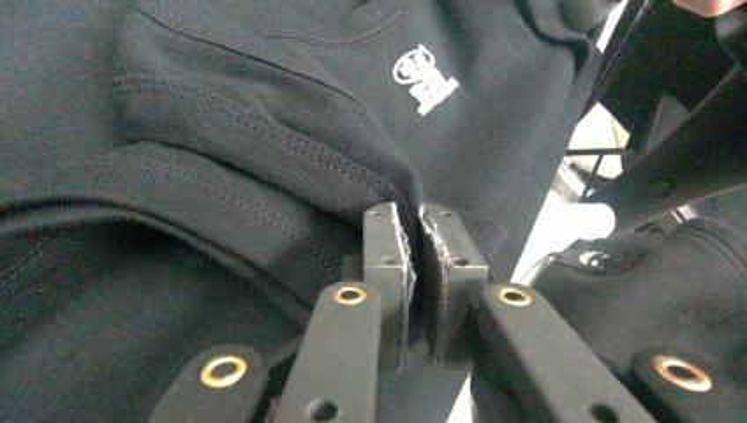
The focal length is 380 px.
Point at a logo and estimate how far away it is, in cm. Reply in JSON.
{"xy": [425, 78], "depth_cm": 15.2}
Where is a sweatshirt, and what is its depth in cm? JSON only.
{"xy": [219, 113], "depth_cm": 8.8}
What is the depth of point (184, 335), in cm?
8.6
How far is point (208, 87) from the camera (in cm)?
9.1
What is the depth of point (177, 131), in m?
0.087
